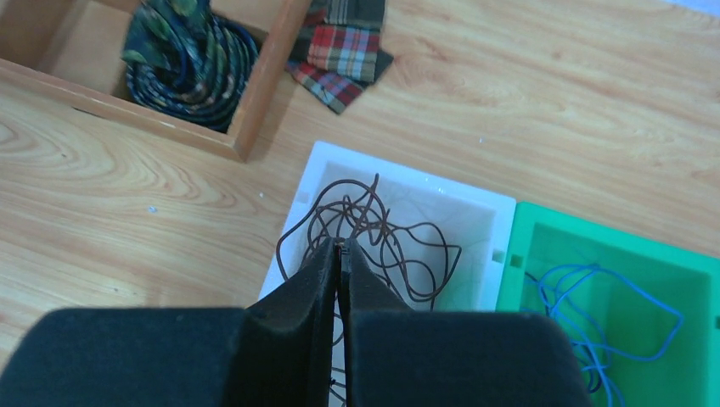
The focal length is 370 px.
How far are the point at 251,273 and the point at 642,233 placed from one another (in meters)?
0.30

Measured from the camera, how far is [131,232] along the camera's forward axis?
272 millimetres

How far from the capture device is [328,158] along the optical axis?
0.687 ft

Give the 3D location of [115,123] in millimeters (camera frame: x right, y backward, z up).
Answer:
(-196, -294, 64)

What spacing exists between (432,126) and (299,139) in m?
0.11

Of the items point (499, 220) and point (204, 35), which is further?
point (204, 35)

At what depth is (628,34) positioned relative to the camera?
333mm

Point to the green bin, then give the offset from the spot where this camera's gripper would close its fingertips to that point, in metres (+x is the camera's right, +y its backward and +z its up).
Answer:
(611, 241), offset (0.148, -0.052, -0.003)

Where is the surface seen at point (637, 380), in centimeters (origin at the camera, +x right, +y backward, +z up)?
(17.3, -22.3, -11.0)

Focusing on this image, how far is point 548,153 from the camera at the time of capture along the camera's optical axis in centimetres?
30.0

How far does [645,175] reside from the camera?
298mm

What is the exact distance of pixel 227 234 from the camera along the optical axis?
0.899 ft

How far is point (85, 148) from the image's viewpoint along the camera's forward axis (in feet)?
0.94

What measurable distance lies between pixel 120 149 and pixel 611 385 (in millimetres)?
393

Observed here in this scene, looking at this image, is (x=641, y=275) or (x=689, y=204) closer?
(x=641, y=275)

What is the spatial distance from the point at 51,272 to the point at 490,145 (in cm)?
34.8

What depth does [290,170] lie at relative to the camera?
289 mm

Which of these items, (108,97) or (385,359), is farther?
(108,97)

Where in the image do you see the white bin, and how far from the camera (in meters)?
(407, 175), 0.208 meters
